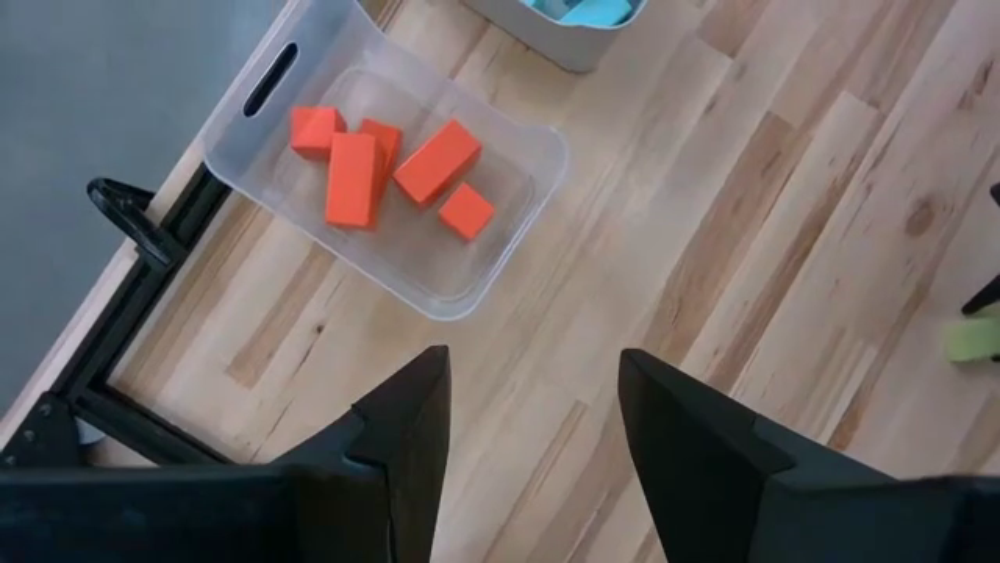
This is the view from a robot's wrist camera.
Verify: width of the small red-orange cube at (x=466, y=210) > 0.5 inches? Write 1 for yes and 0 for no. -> 1
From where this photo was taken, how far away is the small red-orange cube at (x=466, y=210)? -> approximately 14.0 inches
